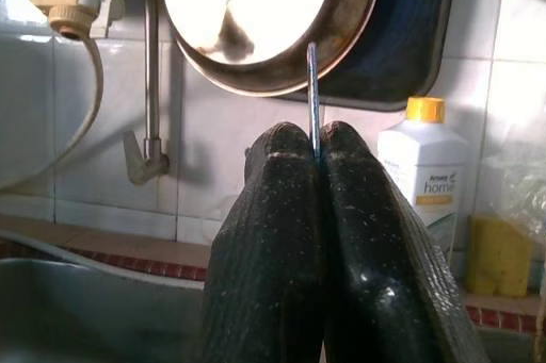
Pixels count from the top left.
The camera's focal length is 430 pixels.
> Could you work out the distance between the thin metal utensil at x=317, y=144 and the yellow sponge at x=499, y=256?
19.6 inches
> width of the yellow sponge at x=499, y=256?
2.6 inches
